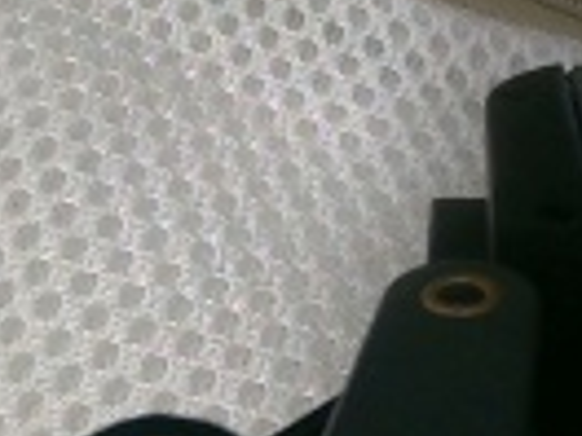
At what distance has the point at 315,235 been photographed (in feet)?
0.33

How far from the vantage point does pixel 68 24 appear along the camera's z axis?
124 millimetres

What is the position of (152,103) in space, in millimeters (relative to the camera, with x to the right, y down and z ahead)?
(-16, -14, 119)

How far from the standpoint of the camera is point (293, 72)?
0.379ft

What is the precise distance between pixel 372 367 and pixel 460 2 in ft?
0.20

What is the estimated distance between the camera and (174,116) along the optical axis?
4.63 inches

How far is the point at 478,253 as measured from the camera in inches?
3.27

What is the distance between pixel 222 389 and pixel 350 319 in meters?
0.01

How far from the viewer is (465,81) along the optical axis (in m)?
0.10

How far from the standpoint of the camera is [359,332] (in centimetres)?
9.4

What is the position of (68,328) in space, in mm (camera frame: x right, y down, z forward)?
(-23, 12, 109)

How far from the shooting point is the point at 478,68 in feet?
0.34

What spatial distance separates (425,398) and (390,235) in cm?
3.4

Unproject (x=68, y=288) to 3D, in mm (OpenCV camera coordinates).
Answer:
(-23, 8, 112)

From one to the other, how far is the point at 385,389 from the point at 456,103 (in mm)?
44

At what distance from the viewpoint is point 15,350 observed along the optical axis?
0.11m

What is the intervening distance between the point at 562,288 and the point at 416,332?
0.01 meters
